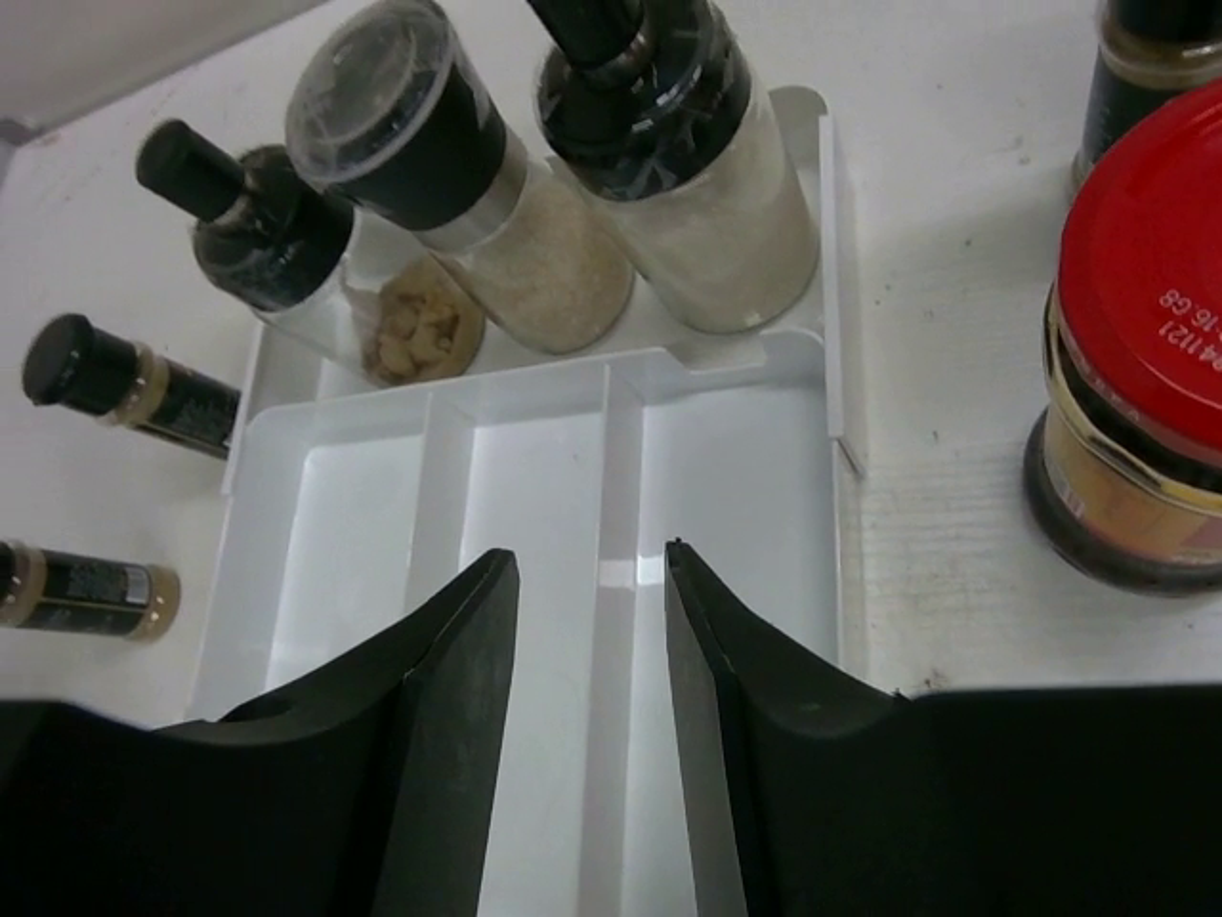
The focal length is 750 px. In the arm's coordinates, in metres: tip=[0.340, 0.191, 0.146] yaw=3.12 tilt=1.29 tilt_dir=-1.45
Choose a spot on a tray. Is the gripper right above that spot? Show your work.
Tray: pixel (722, 444)
Spot straight below the gripper: (763, 644)
Error right in the picture ≈ -0.008 m
Error up in the picture ≈ 0.072 m
Picture right, in the arm's axes = (cos(yaw), sin(yaw)) = (cos(3.12), sin(3.12)) = (-1.000, 0.022)
Picture up, in the arm's axes = (-sin(yaw), cos(yaw)) = (-0.022, -1.000)
Move = error right * picture right + error up * picture up = -0.008 * (-1.000, 0.022) + 0.072 * (-0.022, -1.000) = (0.006, -0.072) m
Goal = tip + move = (0.340, 0.191) + (0.006, -0.072) = (0.346, 0.119) m
Length of the move = sqrt(0.006^2 + (-0.072)^2) = 0.072 m
Lined up (within 0.02 m)? 0.072 >= 0.02, so no
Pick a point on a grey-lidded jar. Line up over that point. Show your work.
Grey-lidded jar: pixel (396, 128)
Spot straight below the gripper: (763, 644)
Error right in the picture ≈ -0.053 m
Error up in the picture ≈ 0.126 m
Picture right, in the arm's axes = (cos(yaw), sin(yaw)) = (cos(3.12), sin(3.12)) = (-1.000, 0.022)
Picture up, in the arm's axes = (-sin(yaw), cos(yaw)) = (-0.022, -1.000)
Move = error right * picture right + error up * picture up = -0.053 * (-1.000, 0.022) + 0.126 * (-0.022, -1.000) = (0.050, -0.127) m
Goal = tip + move = (0.340, 0.191) + (0.050, -0.127) = (0.390, 0.064) m
Length of the move = sqrt(0.050^2 + (-0.127)^2) = 0.136 m
Lined up already (within 0.02 m)? 0.136 >= 0.02, so no
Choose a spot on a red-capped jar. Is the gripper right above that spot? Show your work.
Red-capped jar: pixel (1121, 467)
Spot straight below the gripper: (763, 644)
Error right in the picture ≈ 0.095 m
Error up in the picture ≈ 0.009 m
Picture right, in the arm's axes = (cos(yaw), sin(yaw)) = (cos(3.12), sin(3.12)) = (-1.000, 0.022)
Picture up, in the arm's axes = (-sin(yaw), cos(yaw)) = (-0.022, -1.000)
Move = error right * picture right + error up * picture up = 0.095 * (-1.000, 0.022) + 0.009 * (-0.022, -1.000) = (-0.095, -0.007) m
Goal = tip + move = (0.340, 0.191) + (-0.095, -0.007) = (0.245, 0.184) m
Length of the move = sqrt((-0.095)^2 + (-0.007)^2) = 0.095 m
Lined up (within 0.02 m)? 0.095 >= 0.02, so no
